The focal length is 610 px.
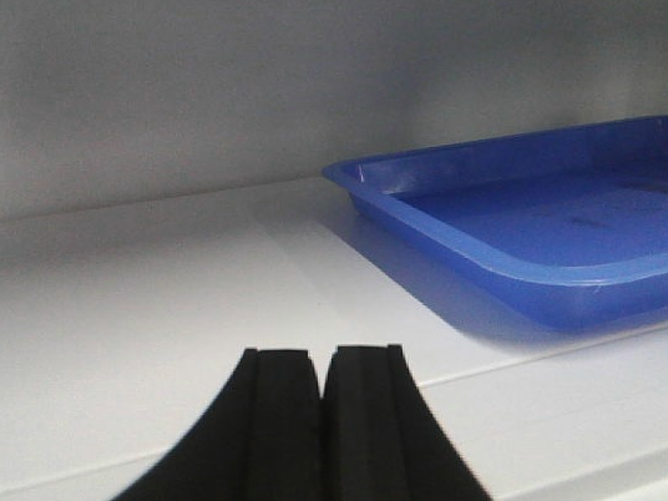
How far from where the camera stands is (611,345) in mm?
229

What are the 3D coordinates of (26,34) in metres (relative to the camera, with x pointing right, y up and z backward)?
(-0.230, 0.162, -0.454)

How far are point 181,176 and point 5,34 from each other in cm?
16.6

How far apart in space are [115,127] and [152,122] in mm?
30

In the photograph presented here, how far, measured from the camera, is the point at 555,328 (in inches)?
9.46

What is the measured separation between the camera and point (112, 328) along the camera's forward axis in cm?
27.9

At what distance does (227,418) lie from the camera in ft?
0.300

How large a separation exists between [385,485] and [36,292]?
0.997ft

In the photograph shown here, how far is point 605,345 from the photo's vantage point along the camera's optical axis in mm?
229

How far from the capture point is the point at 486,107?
1.975ft

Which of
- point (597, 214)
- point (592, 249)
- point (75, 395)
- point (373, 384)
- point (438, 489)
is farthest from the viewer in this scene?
point (597, 214)

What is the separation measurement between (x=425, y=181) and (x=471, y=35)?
199mm

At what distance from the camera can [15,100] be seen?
0.465 metres

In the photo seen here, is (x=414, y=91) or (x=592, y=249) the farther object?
(x=414, y=91)

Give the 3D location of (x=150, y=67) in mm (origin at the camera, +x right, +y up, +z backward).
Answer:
(-148, 147, -490)

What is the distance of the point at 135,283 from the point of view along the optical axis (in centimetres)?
33.3

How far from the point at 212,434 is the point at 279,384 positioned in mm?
16

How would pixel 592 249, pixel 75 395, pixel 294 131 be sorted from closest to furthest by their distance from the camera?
pixel 75 395
pixel 592 249
pixel 294 131

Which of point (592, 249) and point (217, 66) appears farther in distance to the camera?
point (217, 66)

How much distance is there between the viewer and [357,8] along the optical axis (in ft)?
1.740

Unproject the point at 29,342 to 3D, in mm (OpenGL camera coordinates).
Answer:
(-135, -40, -272)

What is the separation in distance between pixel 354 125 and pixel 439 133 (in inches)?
3.47

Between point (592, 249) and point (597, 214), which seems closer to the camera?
point (592, 249)
